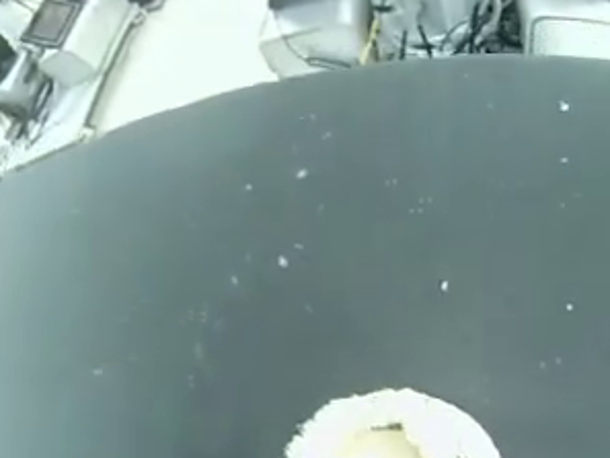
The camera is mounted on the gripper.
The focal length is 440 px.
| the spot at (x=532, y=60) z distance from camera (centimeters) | 18 |
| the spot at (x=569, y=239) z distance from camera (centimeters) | 15 |
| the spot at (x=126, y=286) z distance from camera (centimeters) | 23 |
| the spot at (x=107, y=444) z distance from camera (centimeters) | 20 |
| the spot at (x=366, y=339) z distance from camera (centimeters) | 17 |
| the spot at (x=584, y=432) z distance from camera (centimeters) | 12 |
